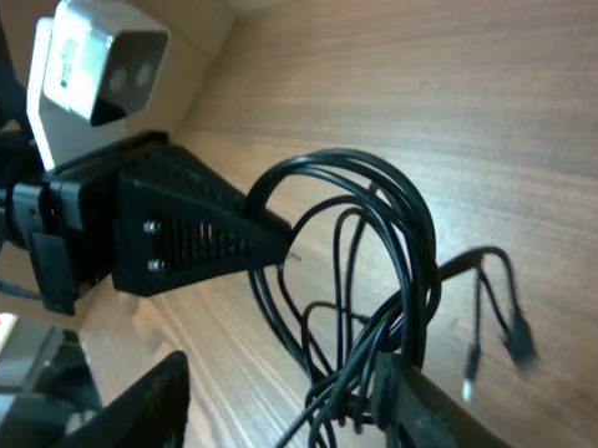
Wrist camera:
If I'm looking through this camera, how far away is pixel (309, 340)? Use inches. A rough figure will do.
Close to 17 inches.
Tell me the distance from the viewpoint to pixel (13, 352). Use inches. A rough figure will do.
I'd say 83 inches.
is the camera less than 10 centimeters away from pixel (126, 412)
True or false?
true
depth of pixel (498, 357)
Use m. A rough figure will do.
Around 0.30 meters.
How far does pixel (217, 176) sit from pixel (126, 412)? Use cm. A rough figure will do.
Around 15 centimeters.
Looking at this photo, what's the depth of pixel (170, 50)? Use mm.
Close to 830 millimeters.
